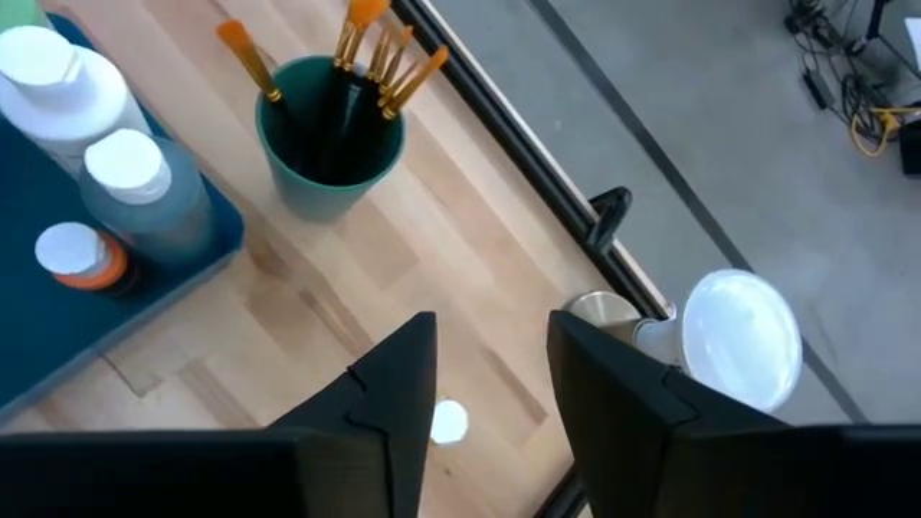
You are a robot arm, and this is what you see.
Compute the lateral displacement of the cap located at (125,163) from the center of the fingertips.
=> Left 5.9 inches
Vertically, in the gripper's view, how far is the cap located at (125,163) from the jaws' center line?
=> Up 0.9 inches
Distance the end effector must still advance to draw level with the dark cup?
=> Approximately 7.0 inches
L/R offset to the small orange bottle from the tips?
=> Left 7.9 inches
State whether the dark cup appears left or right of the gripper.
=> Left
